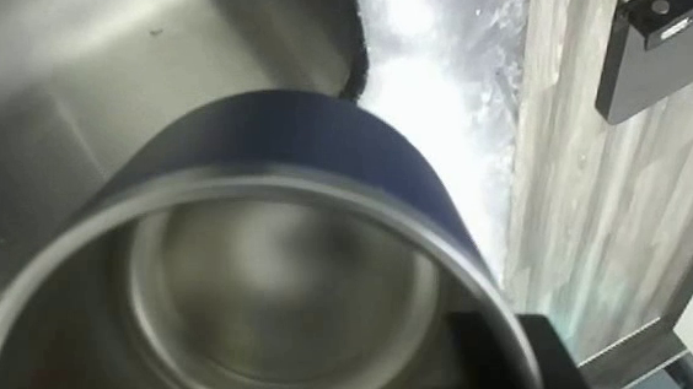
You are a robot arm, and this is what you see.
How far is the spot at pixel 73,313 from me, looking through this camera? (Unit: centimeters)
17.9 centimeters.
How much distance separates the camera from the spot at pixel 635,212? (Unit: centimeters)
353.3 centimeters.
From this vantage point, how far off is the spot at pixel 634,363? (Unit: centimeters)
513.1 centimeters.
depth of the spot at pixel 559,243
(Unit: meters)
3.374 meters.
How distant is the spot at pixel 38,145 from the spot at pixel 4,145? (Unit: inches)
0.7 inches.
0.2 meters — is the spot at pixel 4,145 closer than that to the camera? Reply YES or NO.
NO.
